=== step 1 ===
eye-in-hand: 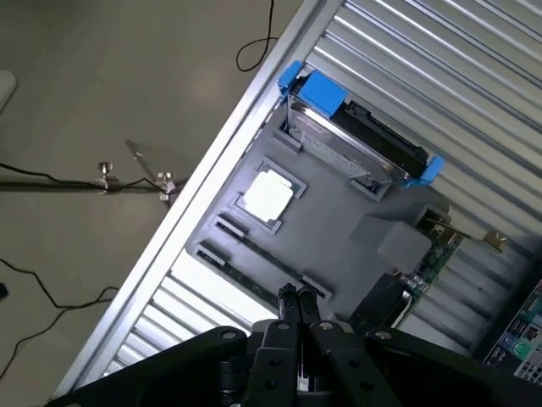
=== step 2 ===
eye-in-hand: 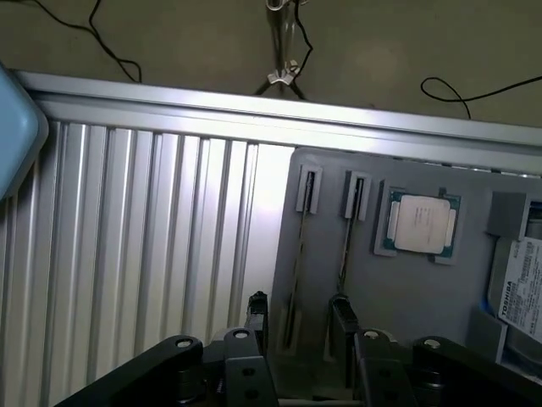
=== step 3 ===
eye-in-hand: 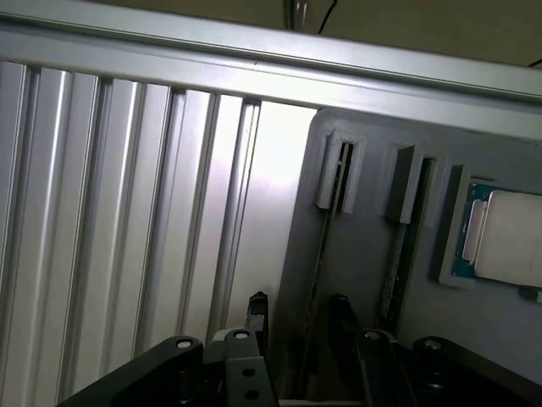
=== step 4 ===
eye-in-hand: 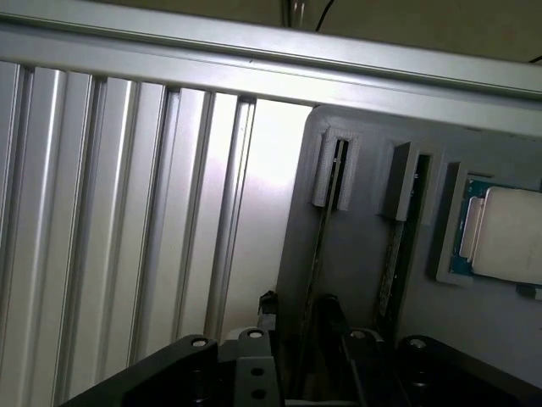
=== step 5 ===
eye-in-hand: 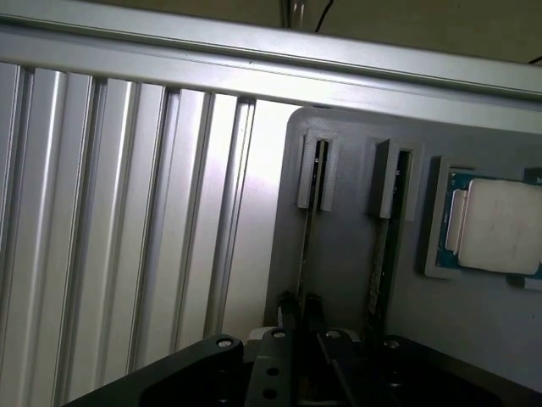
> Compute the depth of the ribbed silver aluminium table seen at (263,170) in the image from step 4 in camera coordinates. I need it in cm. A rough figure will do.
17 centimeters
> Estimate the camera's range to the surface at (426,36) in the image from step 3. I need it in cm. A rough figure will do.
100 centimeters
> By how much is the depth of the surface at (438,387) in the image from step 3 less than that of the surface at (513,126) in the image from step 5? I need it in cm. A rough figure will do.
8 centimeters
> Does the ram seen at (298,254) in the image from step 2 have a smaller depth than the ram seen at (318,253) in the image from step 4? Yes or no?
No
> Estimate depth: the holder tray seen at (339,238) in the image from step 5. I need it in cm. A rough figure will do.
17 centimeters
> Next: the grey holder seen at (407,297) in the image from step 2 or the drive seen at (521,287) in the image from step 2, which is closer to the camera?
The drive
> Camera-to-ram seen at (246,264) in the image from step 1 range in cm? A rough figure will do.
37 centimeters
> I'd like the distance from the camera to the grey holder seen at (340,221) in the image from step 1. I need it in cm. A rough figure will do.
36 centimeters
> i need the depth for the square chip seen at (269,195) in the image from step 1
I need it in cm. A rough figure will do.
35 centimeters
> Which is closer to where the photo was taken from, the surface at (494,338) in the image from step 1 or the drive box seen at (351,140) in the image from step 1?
The drive box seen at (351,140) in the image from step 1
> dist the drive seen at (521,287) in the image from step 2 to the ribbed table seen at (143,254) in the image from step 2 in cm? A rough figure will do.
28 centimeters
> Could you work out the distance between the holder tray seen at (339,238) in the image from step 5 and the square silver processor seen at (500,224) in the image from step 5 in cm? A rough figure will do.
8 centimeters
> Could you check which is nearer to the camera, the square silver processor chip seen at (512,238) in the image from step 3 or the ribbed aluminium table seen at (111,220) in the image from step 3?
The square silver processor chip
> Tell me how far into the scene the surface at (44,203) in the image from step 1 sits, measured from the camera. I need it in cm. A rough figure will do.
125 centimeters
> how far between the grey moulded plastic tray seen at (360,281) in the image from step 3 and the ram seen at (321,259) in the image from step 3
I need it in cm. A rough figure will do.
2 centimeters
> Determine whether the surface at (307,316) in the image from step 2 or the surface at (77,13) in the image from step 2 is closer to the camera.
The surface at (307,316) in the image from step 2
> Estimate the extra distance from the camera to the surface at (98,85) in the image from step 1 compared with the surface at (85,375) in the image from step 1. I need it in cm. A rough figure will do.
87 centimeters
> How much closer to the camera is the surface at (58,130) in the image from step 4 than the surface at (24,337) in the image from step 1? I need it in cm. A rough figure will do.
108 centimeters
